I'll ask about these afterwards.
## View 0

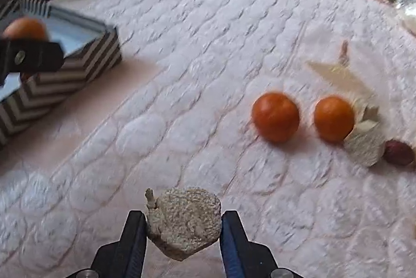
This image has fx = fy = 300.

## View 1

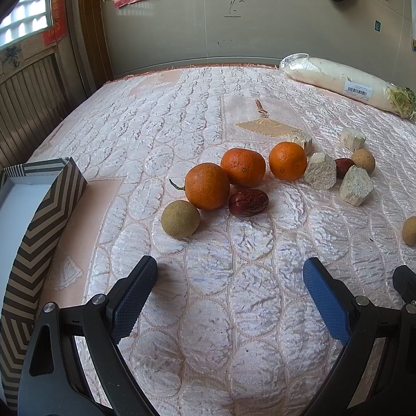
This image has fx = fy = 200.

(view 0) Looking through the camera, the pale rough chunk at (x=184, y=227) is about 11.2 centimetres away.
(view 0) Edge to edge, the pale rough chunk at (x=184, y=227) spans 2.9 centimetres.
